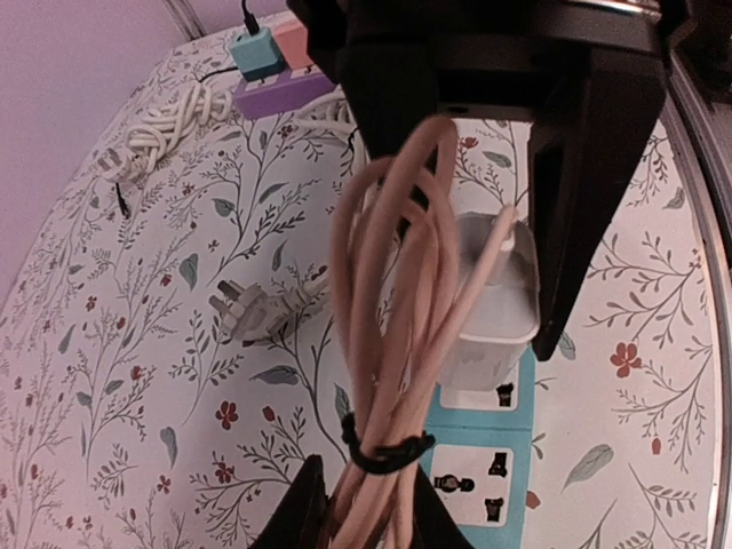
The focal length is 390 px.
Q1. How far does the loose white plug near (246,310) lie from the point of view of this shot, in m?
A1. 0.214 m

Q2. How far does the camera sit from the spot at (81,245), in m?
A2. 0.357 m

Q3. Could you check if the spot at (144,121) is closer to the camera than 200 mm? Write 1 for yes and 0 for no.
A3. 0

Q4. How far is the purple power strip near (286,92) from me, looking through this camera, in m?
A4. 0.332 m

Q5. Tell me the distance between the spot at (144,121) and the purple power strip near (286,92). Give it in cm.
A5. 16.9 cm

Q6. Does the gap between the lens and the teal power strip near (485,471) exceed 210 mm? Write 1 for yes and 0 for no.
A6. 0

